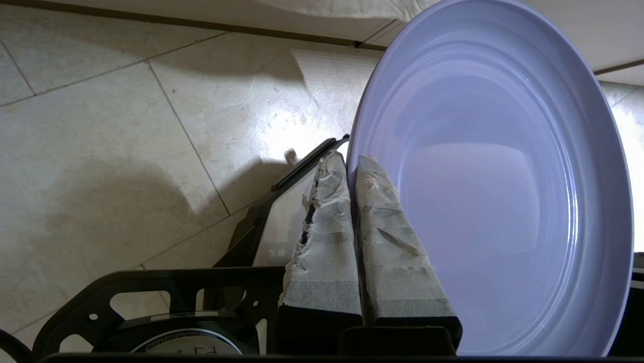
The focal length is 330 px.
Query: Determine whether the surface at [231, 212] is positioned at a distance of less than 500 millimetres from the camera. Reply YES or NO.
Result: NO
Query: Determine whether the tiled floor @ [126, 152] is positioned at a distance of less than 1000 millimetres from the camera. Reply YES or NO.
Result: YES
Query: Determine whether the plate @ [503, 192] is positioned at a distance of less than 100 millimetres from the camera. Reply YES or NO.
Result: NO
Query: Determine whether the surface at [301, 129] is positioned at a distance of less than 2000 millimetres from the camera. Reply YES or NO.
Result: YES
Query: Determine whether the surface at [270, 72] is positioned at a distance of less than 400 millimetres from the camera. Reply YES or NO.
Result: NO
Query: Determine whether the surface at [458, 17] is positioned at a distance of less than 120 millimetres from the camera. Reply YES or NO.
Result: NO
